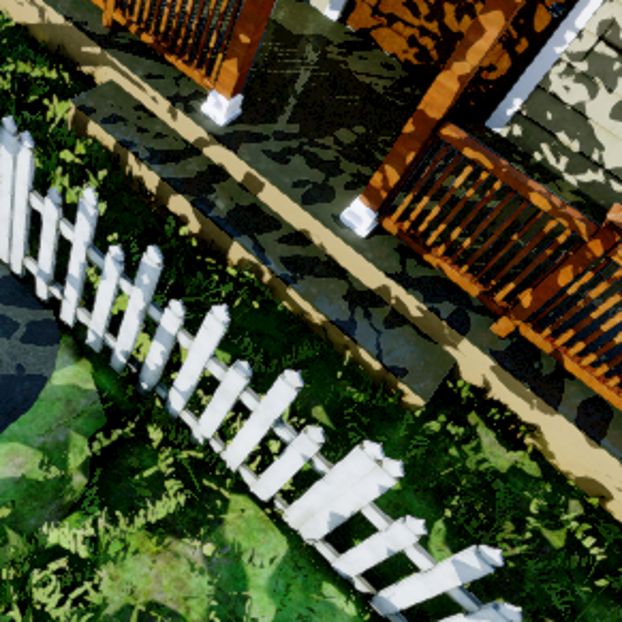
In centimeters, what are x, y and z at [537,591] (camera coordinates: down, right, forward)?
(141, 111, 404)

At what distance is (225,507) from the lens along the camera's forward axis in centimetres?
362

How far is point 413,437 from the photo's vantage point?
13.9ft

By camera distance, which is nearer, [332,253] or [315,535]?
[315,535]

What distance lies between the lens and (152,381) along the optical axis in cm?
367

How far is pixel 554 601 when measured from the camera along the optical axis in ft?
13.3

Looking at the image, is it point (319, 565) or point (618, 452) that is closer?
point (319, 565)

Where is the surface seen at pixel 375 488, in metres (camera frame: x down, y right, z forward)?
(0.71, 0.23, 3.04)

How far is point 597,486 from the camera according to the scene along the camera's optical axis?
442 centimetres

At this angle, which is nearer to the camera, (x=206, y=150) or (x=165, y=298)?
(x=165, y=298)

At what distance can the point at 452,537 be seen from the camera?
4008mm

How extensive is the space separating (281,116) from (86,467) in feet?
8.77

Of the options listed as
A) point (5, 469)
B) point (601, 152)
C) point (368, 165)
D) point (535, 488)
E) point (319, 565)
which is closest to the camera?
point (5, 469)

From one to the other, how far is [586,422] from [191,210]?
102 inches

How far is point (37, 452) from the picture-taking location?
350 cm

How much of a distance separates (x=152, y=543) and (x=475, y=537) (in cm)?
174

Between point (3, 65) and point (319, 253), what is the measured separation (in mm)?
2707

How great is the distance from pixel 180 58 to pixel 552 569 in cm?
369

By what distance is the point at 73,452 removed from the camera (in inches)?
141

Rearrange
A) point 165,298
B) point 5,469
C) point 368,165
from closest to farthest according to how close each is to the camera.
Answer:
point 5,469
point 165,298
point 368,165

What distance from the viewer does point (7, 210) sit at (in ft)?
11.6

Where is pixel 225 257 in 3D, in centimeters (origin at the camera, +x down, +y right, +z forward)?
(-37, -59, 443)

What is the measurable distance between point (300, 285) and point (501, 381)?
128 cm
